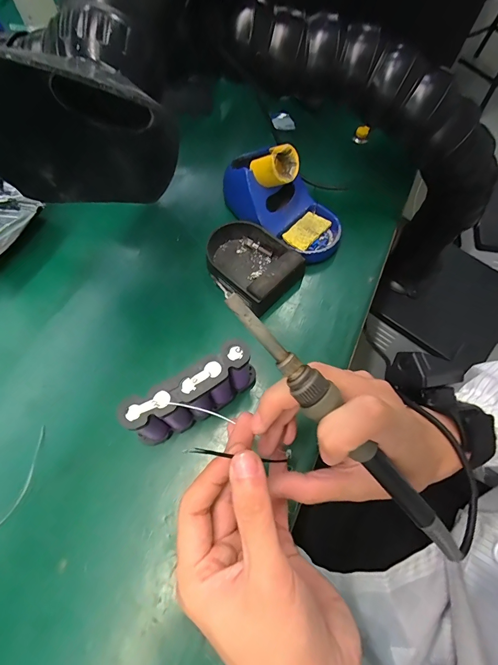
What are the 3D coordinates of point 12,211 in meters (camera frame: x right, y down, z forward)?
(-0.236, -0.121, 0.349)

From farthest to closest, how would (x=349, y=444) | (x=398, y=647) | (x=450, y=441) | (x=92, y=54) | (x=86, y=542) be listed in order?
(x=398, y=647), (x=86, y=542), (x=450, y=441), (x=92, y=54), (x=349, y=444)

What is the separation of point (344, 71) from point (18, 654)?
57.7cm

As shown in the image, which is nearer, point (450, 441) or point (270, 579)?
point (270, 579)

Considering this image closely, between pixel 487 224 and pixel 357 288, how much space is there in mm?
577

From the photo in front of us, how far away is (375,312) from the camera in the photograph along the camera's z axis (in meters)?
0.720

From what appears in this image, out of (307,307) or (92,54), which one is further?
(307,307)

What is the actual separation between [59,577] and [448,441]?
0.321m

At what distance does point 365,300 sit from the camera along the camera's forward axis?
384 millimetres

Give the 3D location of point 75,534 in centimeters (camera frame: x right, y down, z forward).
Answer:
(-14.5, 16.9, 29.2)

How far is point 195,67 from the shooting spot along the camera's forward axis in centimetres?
35.6

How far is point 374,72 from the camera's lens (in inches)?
13.85

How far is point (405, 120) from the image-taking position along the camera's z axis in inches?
14.64

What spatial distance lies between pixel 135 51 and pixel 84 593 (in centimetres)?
39.1

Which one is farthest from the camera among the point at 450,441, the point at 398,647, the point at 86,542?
the point at 398,647

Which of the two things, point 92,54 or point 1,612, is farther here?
point 1,612

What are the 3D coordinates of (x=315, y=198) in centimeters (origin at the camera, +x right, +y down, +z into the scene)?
(8.1, -16.2, 42.2)

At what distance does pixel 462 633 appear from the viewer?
30.8 centimetres

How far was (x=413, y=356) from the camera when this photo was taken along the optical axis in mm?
285

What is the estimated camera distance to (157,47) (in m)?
0.356

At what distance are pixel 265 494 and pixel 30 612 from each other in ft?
0.765

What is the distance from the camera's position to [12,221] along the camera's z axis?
0.343 m

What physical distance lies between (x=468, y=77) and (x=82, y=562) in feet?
8.558
